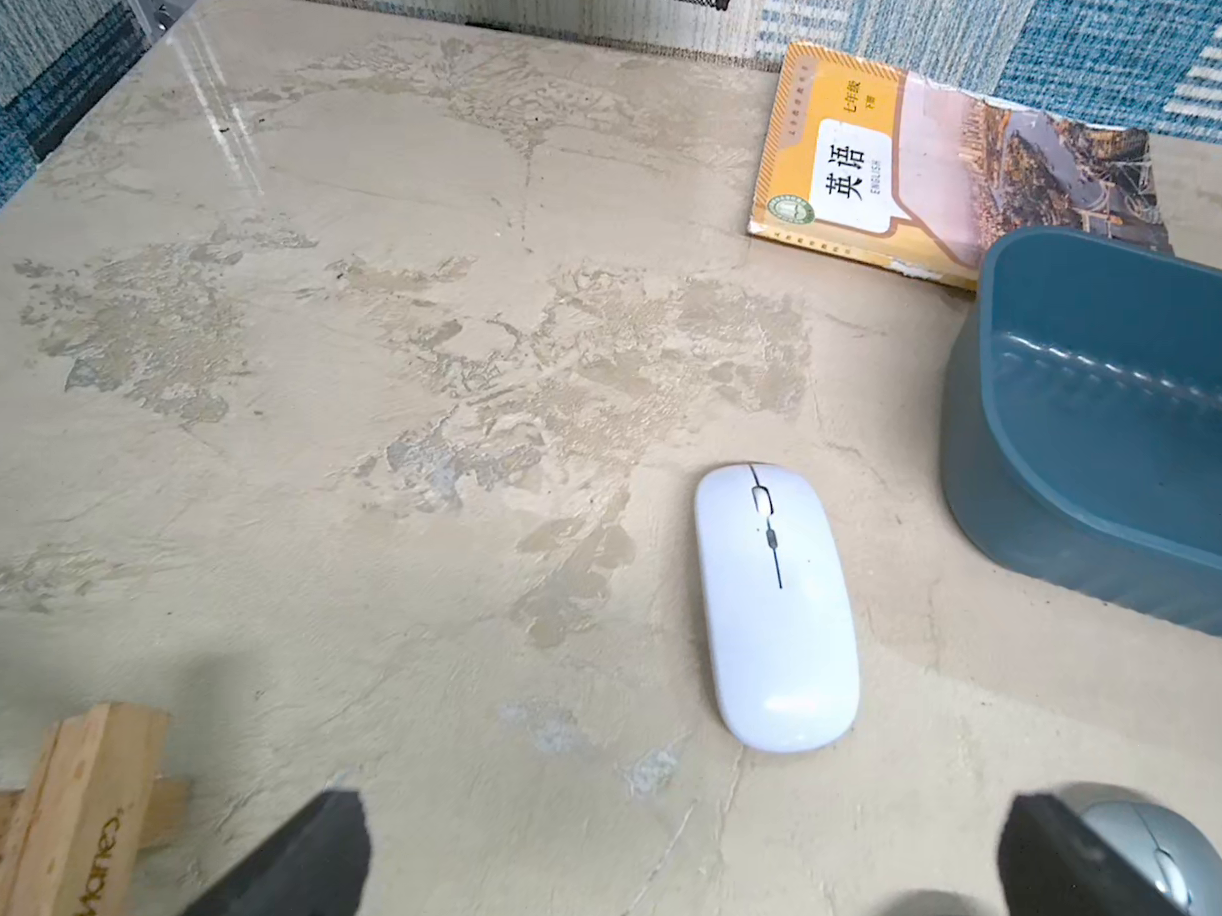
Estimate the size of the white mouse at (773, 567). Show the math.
Real size ≈ 10.6 cm
Endpoints: (761, 464), (795, 751)
Apparent size = sqrt((795 - 761)^2 + (751 - 464)^2) = 289 px
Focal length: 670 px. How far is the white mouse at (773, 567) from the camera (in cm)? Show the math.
Distance = focal length * real size / apparent size = 670 * 10.6 / 289 = 24.6 cm
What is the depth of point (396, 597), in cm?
25.8
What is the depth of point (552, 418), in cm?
31.0
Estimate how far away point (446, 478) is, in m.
0.288
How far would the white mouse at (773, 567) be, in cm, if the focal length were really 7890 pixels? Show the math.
Distance = focal length * real size / apparent size = 7890 * 10.6 / 289 = 289.4 cm
